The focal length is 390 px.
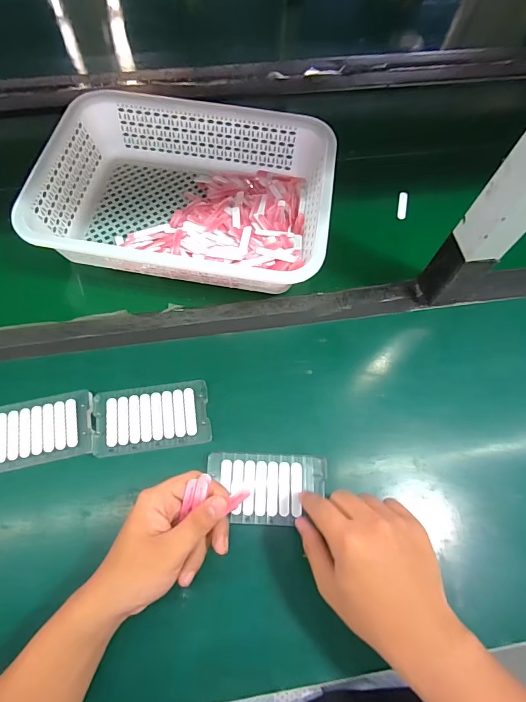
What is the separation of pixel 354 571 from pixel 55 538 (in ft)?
0.939

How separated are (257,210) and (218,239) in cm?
7.2

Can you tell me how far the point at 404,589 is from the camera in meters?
0.288

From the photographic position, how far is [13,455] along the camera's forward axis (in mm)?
389

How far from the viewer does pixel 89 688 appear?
316 mm

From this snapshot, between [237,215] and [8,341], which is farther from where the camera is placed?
[237,215]

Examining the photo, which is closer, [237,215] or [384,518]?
[384,518]

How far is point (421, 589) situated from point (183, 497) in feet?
0.652

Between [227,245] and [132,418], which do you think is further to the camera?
[227,245]

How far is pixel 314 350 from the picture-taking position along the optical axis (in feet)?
1.503

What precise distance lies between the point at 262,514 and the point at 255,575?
0.178ft

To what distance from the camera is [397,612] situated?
11.20 inches

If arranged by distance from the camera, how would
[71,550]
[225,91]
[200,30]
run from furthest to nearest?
1. [200,30]
2. [225,91]
3. [71,550]

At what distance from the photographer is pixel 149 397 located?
0.422m

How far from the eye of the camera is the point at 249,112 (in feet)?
1.702

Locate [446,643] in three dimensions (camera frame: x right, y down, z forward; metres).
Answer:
(0.130, 0.208, 0.282)

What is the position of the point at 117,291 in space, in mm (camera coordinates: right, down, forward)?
(-200, -82, 523)

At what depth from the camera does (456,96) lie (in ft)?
2.149

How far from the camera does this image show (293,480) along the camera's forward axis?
39.6cm

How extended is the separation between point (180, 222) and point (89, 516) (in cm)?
38.1

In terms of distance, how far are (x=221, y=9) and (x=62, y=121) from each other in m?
1.265

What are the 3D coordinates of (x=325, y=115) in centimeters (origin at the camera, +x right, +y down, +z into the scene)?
(11.5, -43.2, 70.7)

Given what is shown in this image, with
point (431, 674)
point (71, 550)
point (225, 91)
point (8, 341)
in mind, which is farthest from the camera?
point (225, 91)
